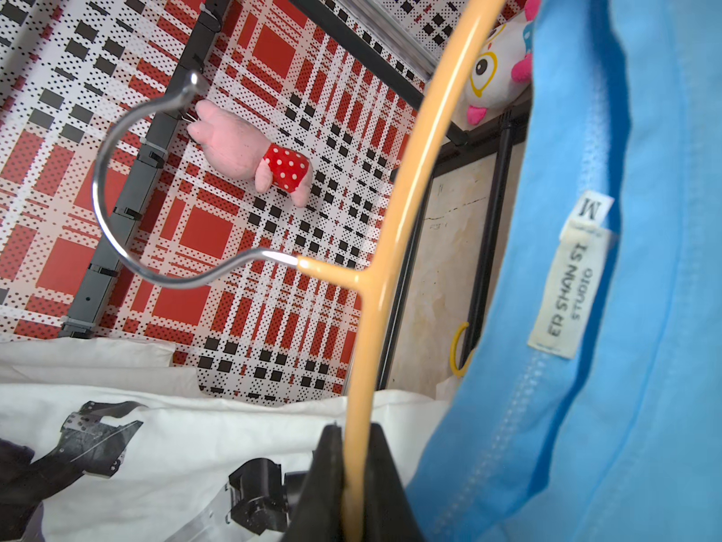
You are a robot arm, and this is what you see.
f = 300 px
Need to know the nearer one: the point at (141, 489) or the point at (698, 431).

point at (698, 431)

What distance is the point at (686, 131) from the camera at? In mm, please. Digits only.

76

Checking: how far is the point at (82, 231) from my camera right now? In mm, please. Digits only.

425

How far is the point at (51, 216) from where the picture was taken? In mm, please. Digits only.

407

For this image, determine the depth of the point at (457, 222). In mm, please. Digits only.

516

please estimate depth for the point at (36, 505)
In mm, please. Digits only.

218

